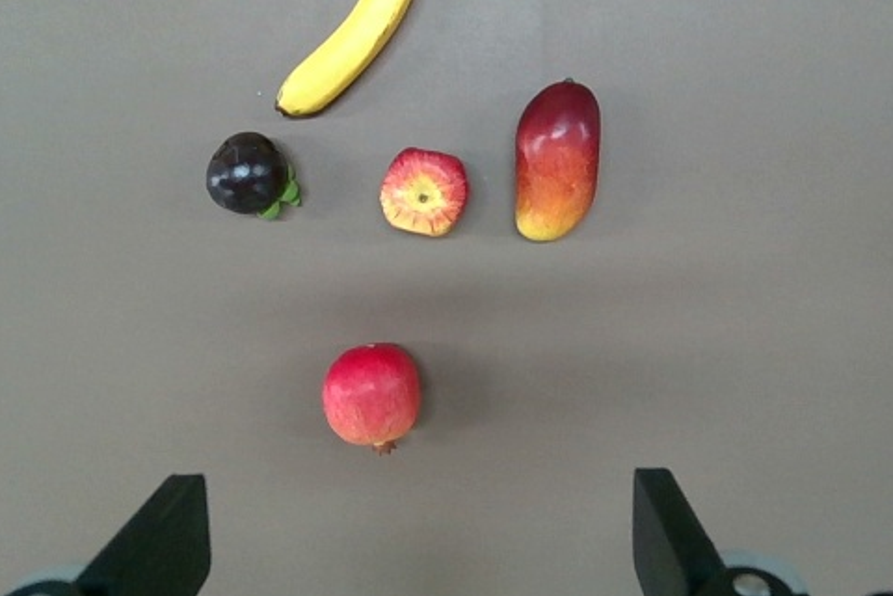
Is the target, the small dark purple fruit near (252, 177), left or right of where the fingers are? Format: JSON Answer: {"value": "left"}
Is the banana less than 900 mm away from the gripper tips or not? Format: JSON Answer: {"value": true}
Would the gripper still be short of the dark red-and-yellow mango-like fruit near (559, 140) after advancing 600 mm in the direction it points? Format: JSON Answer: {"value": false}
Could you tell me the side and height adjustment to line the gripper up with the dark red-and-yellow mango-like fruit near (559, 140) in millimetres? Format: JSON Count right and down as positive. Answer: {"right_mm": 73, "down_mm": -84}
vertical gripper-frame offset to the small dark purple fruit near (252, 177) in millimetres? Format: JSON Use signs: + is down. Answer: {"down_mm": -57}
